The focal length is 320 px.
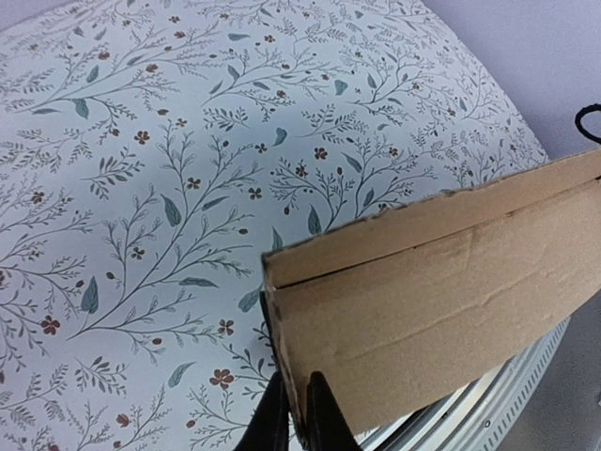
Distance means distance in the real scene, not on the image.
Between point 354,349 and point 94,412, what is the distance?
24.7cm

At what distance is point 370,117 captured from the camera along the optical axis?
40.4cm

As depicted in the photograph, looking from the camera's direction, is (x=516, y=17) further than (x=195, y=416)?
Yes

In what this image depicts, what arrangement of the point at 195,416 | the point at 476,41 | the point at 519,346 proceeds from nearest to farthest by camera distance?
the point at 519,346 → the point at 195,416 → the point at 476,41

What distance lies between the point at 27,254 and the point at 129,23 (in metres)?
0.33

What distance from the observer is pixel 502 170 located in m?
0.47

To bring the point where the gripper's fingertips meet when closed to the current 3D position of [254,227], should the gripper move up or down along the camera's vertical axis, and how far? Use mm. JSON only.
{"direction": "up", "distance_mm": 46}

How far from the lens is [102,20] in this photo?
13.40 inches

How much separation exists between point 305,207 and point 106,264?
203mm

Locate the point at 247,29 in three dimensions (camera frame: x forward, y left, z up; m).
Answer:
(0.402, 0.072, 0.275)

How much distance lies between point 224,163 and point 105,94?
172mm

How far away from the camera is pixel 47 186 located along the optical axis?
0.25m

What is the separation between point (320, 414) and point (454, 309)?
0.08 meters

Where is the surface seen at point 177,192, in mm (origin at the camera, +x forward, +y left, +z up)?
(295, 116, 28)

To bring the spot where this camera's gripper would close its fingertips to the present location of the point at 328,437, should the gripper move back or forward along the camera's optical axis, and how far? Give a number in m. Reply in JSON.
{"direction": "back", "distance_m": 0.034}

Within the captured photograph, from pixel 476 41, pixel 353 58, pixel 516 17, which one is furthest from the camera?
pixel 476 41

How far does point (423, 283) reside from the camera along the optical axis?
0.390 ft

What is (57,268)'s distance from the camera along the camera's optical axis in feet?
0.77

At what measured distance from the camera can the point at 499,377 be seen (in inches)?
12.84

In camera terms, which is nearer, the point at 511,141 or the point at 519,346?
the point at 519,346

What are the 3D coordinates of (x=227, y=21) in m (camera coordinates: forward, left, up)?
(0.398, 0.102, 0.291)

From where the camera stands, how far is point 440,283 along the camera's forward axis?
0.393ft

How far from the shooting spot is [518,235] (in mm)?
135

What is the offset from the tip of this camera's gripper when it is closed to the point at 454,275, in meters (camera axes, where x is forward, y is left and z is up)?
(0.029, -0.065, 0.030)

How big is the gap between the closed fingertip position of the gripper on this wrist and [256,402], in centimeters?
19.3
